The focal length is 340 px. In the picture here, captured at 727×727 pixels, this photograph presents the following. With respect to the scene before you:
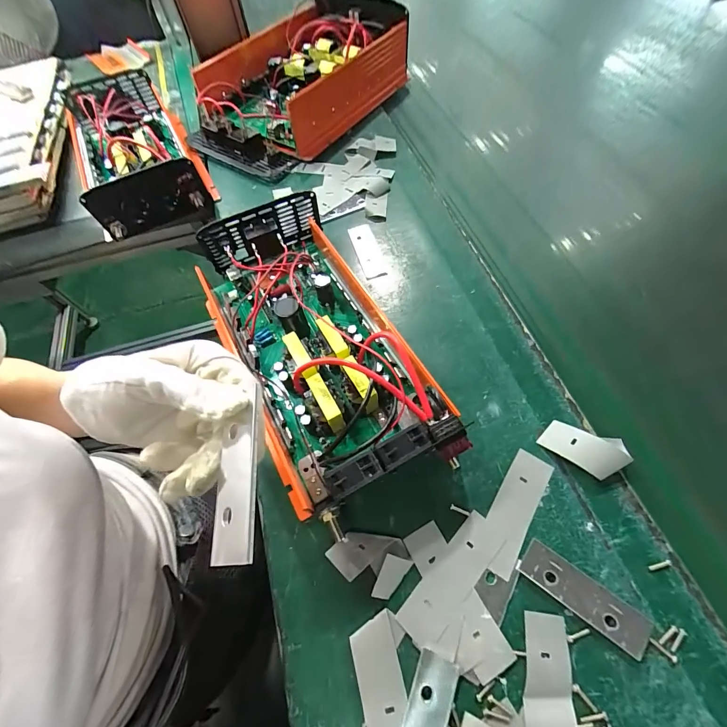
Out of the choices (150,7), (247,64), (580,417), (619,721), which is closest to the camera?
(619,721)

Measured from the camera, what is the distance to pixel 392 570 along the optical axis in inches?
9.66

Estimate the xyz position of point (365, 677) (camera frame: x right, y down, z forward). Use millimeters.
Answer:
(1, 207, 226)

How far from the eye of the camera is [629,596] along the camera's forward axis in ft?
0.772

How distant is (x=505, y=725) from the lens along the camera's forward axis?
0.688 ft

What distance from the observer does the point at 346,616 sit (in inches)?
9.54

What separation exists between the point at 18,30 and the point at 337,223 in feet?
2.307

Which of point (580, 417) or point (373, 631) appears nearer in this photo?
point (373, 631)

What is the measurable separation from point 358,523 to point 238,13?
83.7cm

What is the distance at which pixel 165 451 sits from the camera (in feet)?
0.614

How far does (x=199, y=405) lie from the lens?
6.76 inches

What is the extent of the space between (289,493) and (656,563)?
27.3 cm

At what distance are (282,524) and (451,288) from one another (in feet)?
0.911

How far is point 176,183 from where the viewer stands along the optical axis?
408 millimetres

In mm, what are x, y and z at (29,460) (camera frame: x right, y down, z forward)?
(-175, 51, 180)

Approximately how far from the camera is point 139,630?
0.264 meters

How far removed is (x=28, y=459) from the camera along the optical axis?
0.179m

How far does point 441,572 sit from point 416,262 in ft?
0.982

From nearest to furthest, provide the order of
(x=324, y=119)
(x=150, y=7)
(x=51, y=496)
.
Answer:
1. (x=51, y=496)
2. (x=324, y=119)
3. (x=150, y=7)

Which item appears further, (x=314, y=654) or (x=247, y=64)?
(x=247, y=64)

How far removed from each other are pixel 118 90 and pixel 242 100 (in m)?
0.185

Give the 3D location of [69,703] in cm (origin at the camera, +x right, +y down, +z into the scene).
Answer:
(-13.9, 16.1, 16.3)

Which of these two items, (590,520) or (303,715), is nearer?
(303,715)
